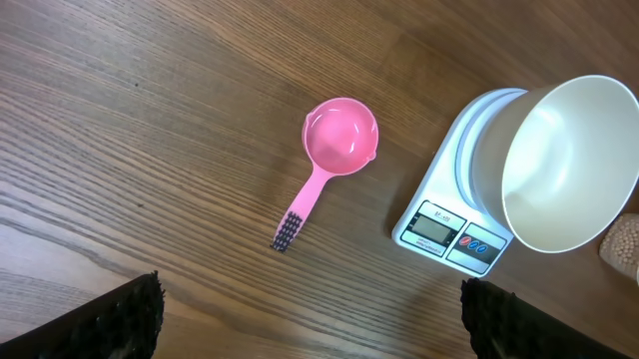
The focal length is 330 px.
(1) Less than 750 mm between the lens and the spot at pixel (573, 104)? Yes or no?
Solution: yes
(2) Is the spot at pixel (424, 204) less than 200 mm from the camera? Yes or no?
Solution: no
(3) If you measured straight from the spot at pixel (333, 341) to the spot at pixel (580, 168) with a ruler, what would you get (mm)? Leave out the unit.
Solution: 345
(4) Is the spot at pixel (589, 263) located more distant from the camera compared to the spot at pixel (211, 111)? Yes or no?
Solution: yes
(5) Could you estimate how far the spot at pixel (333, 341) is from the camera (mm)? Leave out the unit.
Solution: 397
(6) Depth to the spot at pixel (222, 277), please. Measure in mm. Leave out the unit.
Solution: 343
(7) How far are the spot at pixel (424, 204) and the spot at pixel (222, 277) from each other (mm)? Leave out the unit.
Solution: 233
